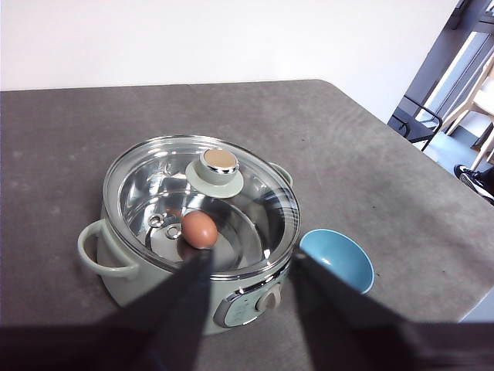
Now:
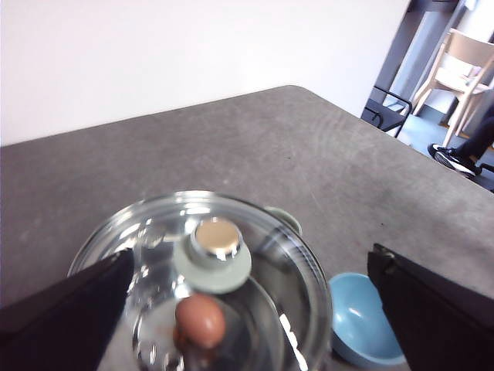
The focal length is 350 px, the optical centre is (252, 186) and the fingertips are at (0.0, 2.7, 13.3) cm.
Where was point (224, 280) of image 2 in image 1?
[219, 191]
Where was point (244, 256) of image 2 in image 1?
[238, 179]
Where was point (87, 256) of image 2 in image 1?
[126, 162]
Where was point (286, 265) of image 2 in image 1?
[271, 202]
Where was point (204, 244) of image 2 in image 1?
[209, 161]
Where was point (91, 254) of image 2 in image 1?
[129, 161]
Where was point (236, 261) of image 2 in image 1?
[231, 181]
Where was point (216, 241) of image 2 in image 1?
[219, 162]
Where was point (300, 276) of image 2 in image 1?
[280, 209]
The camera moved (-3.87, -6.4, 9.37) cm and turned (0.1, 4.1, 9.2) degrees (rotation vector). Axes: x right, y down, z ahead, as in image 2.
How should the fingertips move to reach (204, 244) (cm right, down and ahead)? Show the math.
In image 1: (209, 161)
Lens distortion: small
With the camera's turn undone = (209, 161) rotated by (-0.1, -4.1, -9.2) degrees = (180, 171)
Shift in y = 171 - 244 = -73 px
Pixels from centre = 171 - 186 = -15 px
Depth = (focal length · move down - pixels from centre · move ahead) / shift = (350 · (-6.4) - (-15) · 9.37) / (-73) = (-2240 - (-140.55)) / (-73) = -2099.45 / (-73) = 28.8 cm
Right of the camera = (x - centre x) · depth / focal length = (204 - 252) · 28.8 / 350 = -3.9 cm
Down from the camera = (y - centre y) · depth / focal length = (244 - 186) · 28.8 / 350 = 4.8 cm
From the fingertips = (right, down, depth) - fingertips = (-3.9, 4.8, 28.8) - (0.0, 2.7, 13.3) = (-3.9, 2.1, 15.5) cm
Would the fingertips close on that exact spot? no
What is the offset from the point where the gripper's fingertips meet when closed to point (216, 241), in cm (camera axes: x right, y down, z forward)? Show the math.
In image 1: (219, 162)
Lens distortion: small
With the camera's turn undone = (219, 162) rotated by (-0.1, -4.1, -9.2) degrees = (190, 170)
Shift in y = 170 - 241 = -71 px
Pixels from centre = 170 - 186 = -16 px
Depth = (focal length · move down - pixels from centre · move ahead) / shift = (350 · (-6.4) - (-16) · 9.37) / (-71) = (-2240 - (-149.92)) / (-71) = -2090.08 / (-71) = 29.4 cm
Right of the camera = (x - centre x) · depth / focal length = (216 - 252) · 29.4 / 350 = -3.0 cm
Down from the camera = (y - centre y) · depth / focal length = (241 - 186) · 29.4 / 350 = 4.6 cm
From the fingertips = (right, down, depth) - fingertips = (-3.0, 4.6, 29.4) - (0.0, 2.7, 13.3) = (-3.0, 1.9, 16.1) cm
Would the fingertips close on that exact spot? no
